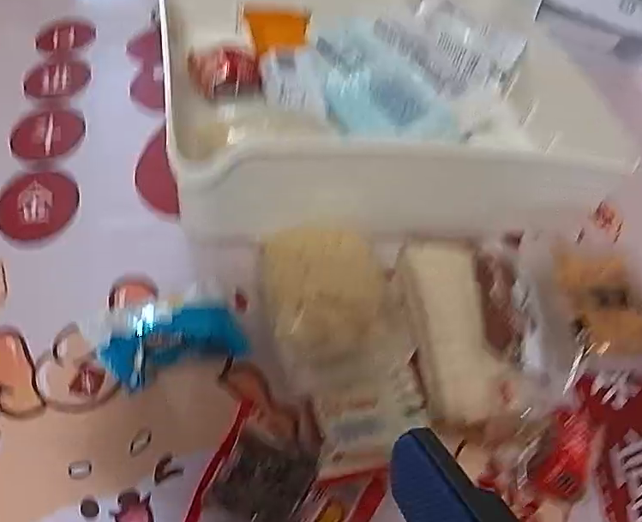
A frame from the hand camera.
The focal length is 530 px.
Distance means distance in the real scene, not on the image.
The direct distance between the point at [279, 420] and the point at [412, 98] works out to 24 centimeters.
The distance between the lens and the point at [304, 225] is 29 centimeters.
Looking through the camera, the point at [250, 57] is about 36 centimeters away.
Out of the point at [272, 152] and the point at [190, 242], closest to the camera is the point at [272, 152].
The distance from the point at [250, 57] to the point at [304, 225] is 15 centimeters.
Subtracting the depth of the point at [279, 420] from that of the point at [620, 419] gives 5 centimeters.
